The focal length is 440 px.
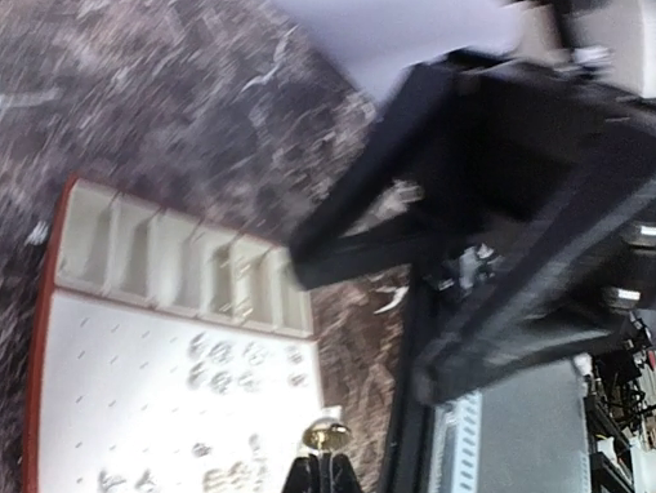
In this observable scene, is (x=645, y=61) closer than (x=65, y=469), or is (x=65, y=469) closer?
(x=645, y=61)

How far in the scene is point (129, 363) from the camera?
172 mm

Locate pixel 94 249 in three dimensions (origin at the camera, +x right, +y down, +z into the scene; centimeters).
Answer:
(-11.1, 0.2, 19.2)

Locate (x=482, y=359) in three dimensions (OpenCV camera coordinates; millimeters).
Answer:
(33, 24, 88)

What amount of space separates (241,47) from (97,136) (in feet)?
0.70

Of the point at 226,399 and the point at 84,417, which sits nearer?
the point at 84,417

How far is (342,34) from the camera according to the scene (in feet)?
1.81

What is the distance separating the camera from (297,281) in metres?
0.12

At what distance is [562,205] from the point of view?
8.5cm

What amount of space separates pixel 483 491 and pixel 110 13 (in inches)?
20.21

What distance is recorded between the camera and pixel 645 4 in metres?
0.09

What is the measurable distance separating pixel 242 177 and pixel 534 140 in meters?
0.23

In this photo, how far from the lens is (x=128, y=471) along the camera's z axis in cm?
14.9

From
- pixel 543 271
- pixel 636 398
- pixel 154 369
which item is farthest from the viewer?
pixel 636 398

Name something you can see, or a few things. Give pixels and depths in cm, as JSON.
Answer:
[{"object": "tray", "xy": [35, 365], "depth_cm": 14.2}, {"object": "dark marbled worktop", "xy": [65, 69], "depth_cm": 23.6}]

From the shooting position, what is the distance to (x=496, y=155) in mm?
136

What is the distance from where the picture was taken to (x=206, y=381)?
0.637 feet

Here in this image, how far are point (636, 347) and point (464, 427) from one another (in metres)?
3.84
